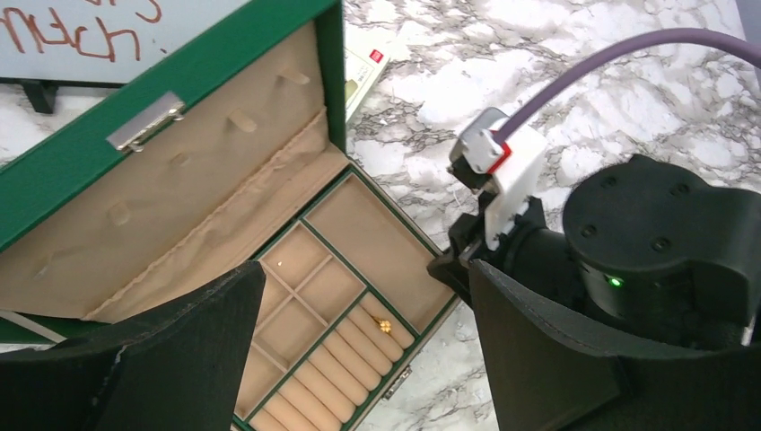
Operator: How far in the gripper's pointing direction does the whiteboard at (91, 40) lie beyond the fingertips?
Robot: Around 0.235 m
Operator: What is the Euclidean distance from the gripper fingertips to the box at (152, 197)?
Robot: Around 0.163 m
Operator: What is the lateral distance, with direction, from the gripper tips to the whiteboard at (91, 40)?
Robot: Left by 0.231 m
